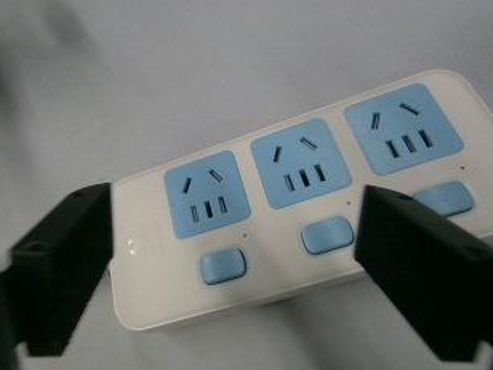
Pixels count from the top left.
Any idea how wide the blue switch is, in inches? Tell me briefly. Roughly 0.5in.
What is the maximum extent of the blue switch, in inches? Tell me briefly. 0.7in end to end.
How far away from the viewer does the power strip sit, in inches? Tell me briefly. It's 5.6in away.
